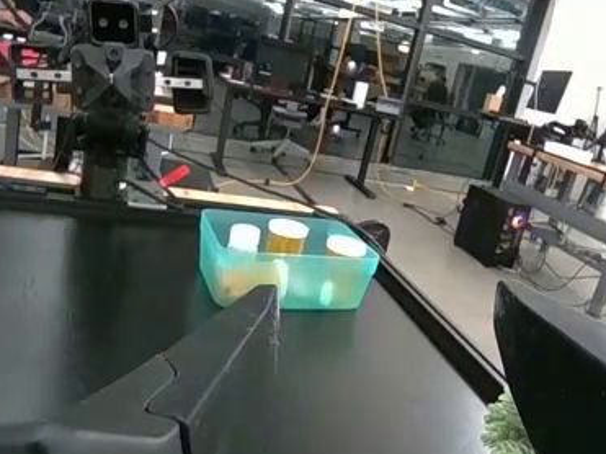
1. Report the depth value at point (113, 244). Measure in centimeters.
64.2
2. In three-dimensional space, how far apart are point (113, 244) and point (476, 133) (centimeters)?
511.4
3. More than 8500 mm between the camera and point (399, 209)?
No.
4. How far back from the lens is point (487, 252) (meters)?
3.471
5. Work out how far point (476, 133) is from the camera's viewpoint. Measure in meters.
5.260
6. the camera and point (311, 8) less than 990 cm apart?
Yes.
